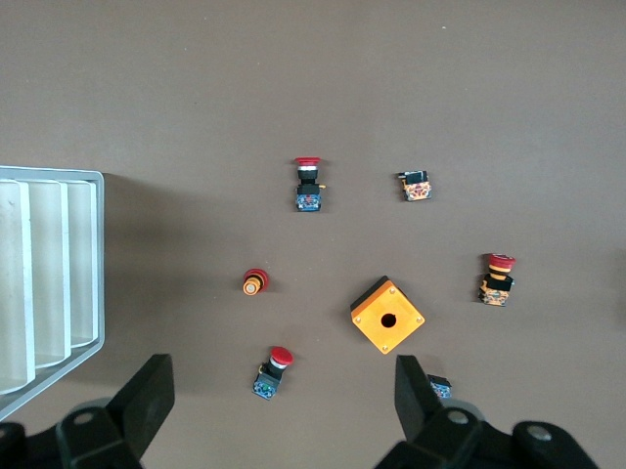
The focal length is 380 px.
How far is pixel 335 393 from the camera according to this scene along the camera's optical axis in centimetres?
62.4

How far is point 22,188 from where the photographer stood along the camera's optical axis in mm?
433

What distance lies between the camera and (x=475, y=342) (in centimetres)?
60.5

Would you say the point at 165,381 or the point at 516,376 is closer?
the point at 165,381

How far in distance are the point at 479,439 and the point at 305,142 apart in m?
0.510

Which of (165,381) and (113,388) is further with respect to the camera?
(113,388)

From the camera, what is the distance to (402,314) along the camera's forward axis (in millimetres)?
536

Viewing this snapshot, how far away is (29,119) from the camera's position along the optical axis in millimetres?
572

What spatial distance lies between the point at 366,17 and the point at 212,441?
71.7 cm

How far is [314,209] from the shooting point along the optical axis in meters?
0.555

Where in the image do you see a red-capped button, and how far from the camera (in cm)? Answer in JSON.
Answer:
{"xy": [272, 371], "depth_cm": 59.6}

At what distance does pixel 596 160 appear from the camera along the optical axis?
1.832 ft

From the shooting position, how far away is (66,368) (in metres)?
0.529

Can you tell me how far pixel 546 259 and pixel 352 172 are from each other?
1.080 feet

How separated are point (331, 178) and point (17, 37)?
506 mm

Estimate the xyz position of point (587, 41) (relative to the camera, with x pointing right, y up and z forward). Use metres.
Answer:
(0.386, 0.281, 0.534)

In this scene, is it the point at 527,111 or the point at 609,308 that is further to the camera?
the point at 609,308

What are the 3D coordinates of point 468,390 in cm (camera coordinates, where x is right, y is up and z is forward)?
(25.0, -24.9, 61.8)
